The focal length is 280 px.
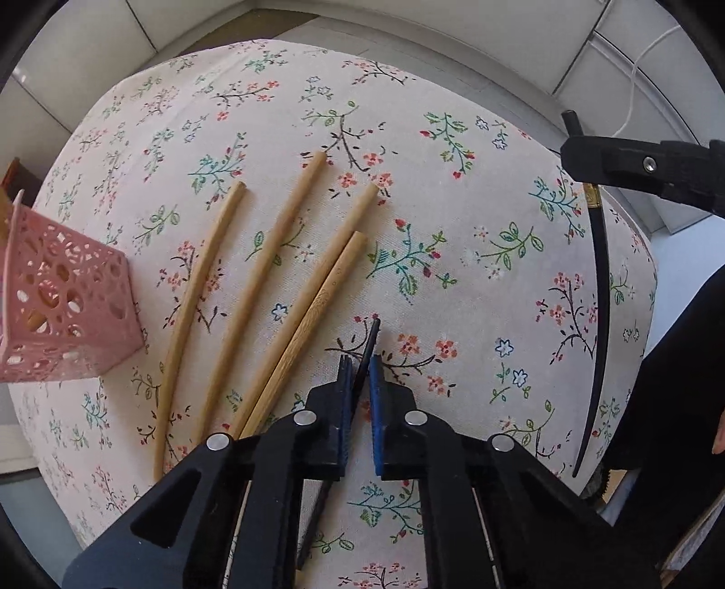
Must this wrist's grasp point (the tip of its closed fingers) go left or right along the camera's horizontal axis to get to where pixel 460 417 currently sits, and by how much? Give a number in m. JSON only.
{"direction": "right", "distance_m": 0.048}

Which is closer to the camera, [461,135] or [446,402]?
[446,402]

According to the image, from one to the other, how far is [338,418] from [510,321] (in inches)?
3.90

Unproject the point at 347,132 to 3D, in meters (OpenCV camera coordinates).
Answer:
(-0.009, -0.100, 0.149)

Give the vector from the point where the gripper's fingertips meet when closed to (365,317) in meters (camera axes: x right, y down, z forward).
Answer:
(0.002, -0.025, 0.001)

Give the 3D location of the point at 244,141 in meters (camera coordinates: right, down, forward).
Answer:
(-0.078, -0.102, 0.151)

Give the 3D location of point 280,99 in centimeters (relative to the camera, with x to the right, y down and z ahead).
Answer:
(-5.9, -14.0, 15.7)

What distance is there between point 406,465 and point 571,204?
182 millimetres

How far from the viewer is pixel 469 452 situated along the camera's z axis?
69mm

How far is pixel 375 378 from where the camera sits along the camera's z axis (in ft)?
0.35

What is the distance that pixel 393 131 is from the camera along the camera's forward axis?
0.15 meters

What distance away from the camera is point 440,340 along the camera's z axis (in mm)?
129

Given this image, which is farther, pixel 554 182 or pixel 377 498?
pixel 554 182

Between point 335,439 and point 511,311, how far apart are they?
10.7 cm

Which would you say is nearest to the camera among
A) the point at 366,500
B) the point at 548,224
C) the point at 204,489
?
the point at 204,489

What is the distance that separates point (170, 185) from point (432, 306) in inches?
7.28

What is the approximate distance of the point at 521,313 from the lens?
13.0 centimetres

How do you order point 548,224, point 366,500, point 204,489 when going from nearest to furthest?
point 204,489 < point 366,500 < point 548,224

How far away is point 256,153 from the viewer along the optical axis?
14.9 centimetres

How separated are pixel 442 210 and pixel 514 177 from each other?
0.06 m

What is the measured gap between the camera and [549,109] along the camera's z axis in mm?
421

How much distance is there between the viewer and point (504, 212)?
0.14 meters

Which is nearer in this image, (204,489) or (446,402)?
(204,489)

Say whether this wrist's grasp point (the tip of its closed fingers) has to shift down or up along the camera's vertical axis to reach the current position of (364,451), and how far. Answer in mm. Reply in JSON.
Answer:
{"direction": "down", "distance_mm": 40}

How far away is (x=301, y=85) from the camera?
0.16 metres

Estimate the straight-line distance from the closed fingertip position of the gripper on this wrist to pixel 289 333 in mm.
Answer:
38

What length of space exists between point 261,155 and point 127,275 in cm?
11.9
